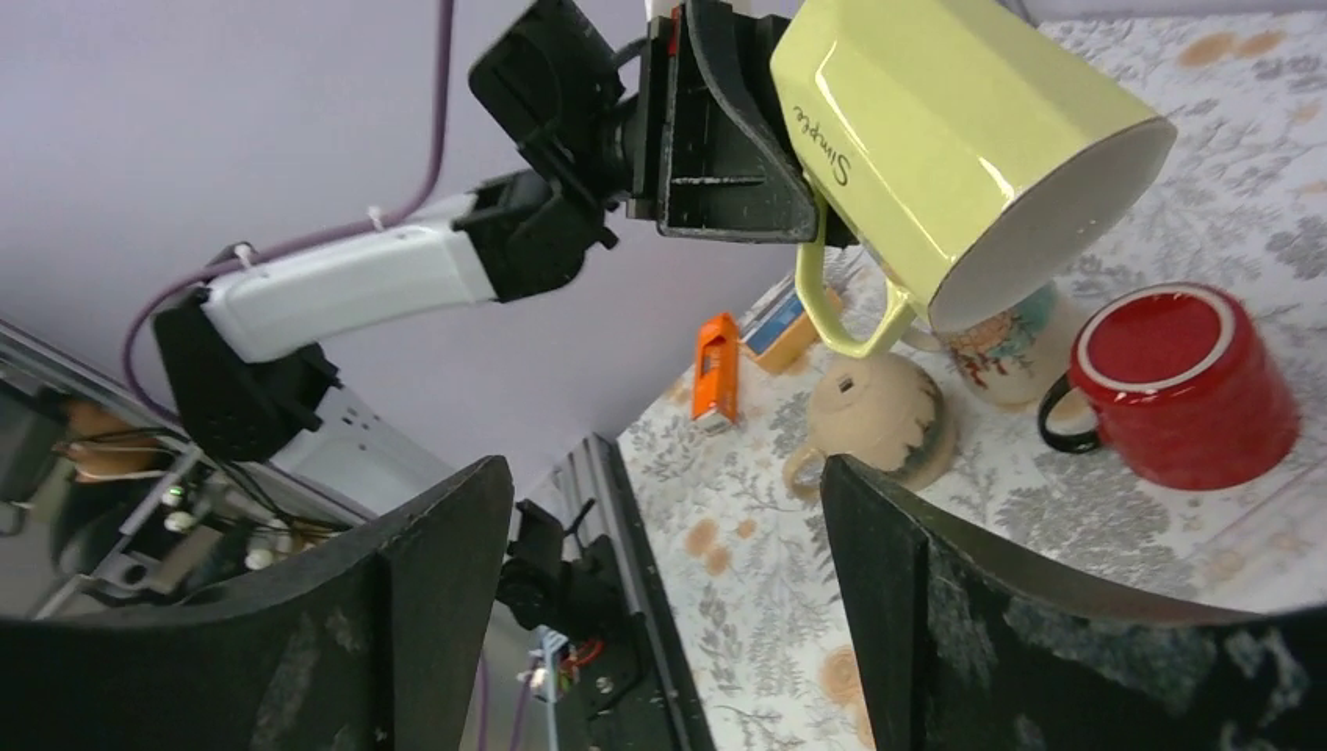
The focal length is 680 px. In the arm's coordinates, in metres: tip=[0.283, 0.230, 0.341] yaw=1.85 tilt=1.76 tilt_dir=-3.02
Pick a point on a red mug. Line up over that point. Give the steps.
Red mug: at (1177, 376)
Where the gripper would land: below the picture
Error right in the picture: about 0.131 m
Error up in the picture: about 0.161 m
Picture right, in the arm's axes = (cos(yaw), sin(yaw)) = (cos(1.85), sin(1.85)) = (-0.276, 0.961)
Picture up, in the arm's axes = (-sin(yaw), cos(yaw)) = (-0.961, -0.276)
Move = error right * picture right + error up * picture up = 0.131 * (-0.276, 0.961) + 0.161 * (-0.961, -0.276) = (-0.191, 0.081) m
Target = tip + move = (0.283, 0.230) + (-0.191, 0.081) = (0.092, 0.311) m
Distance to move = sqrt((-0.191)^2 + 0.081^2) = 0.207 m
Already lined up (within 0.02 m)? 0.207 >= 0.02, so no
